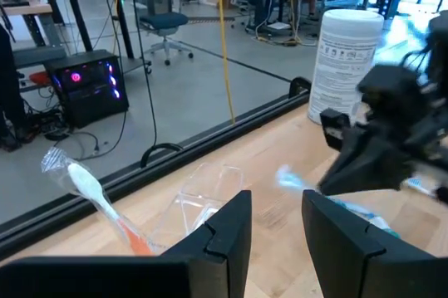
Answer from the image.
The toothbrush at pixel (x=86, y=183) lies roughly 15.9 centimeters from the fingertips.
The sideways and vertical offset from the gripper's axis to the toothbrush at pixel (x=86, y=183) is 13.2 centimeters left and 3.5 centimeters down.
